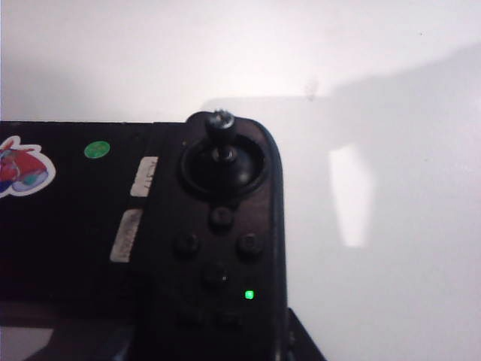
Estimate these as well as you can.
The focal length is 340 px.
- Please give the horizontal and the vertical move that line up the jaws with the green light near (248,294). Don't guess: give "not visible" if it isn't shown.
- right 0.010 m, up 0.017 m
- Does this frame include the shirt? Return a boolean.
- false
